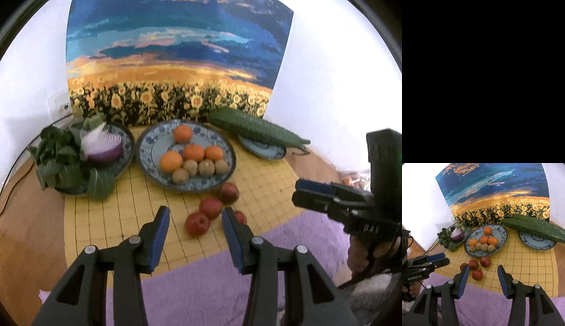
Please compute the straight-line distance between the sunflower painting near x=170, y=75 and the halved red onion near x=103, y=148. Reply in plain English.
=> They're about 19.0 cm apart.
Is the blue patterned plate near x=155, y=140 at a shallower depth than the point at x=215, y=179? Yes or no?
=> No
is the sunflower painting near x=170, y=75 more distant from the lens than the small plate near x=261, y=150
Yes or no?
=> No
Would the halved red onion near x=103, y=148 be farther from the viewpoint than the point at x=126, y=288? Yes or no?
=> Yes
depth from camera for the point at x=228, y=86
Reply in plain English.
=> About 31.0 cm.
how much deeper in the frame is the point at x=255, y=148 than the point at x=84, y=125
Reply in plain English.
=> About 10.6 cm further away.
